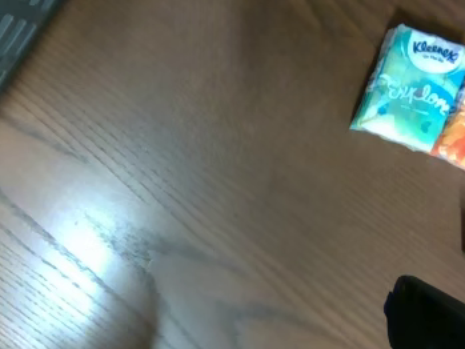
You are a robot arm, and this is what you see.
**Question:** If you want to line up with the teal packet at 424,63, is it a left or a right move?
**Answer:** right

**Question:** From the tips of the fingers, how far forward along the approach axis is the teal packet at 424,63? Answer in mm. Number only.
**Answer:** 208

